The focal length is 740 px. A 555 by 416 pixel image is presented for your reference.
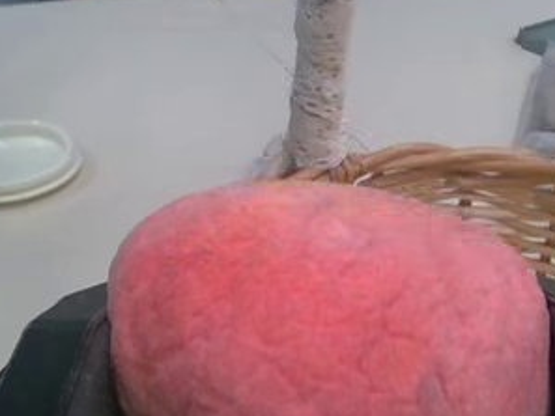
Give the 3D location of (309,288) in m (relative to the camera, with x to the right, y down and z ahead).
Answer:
(0.003, 0.008, 0.074)

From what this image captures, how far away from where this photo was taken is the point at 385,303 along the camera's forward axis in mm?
73

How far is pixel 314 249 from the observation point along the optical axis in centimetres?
7.7

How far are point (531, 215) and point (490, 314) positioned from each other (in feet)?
0.750

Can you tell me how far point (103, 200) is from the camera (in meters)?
0.439

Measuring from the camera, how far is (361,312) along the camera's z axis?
7.2cm

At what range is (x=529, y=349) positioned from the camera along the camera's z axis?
77mm

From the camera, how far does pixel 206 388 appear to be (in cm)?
6.9

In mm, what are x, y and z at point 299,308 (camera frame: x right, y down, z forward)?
(2, 10, 72)

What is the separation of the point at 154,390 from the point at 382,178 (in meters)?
0.218

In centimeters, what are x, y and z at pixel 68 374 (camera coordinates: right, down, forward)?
(-1.9, 1.5, 6.7)

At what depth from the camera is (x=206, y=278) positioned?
0.076 meters

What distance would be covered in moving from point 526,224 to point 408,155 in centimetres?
5.6

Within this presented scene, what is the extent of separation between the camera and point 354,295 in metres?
0.073

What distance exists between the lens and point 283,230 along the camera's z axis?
80mm
